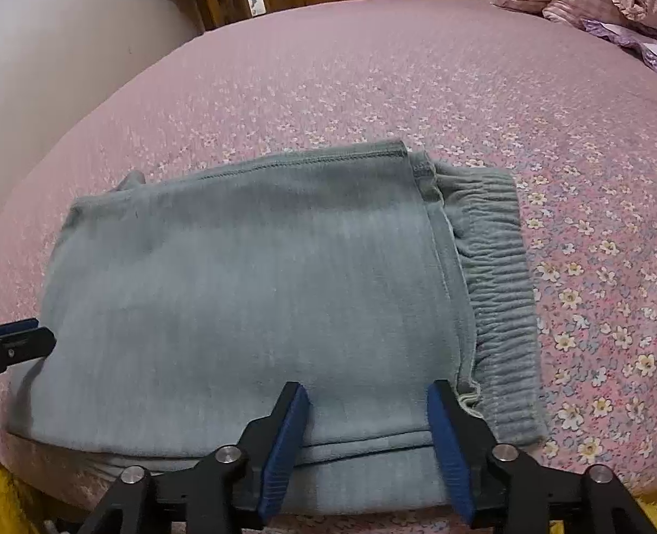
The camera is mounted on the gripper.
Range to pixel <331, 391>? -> 119 mm.
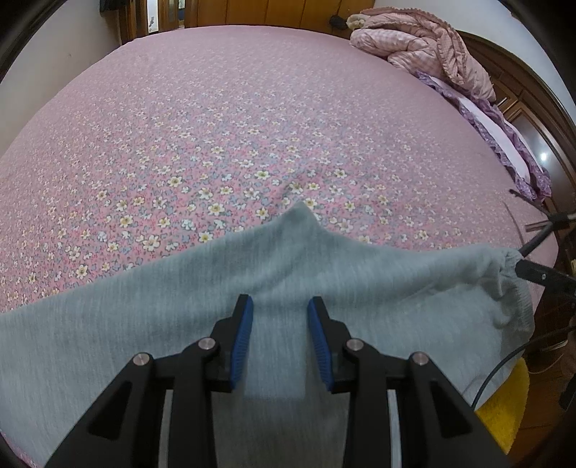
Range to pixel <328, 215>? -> 163 mm.
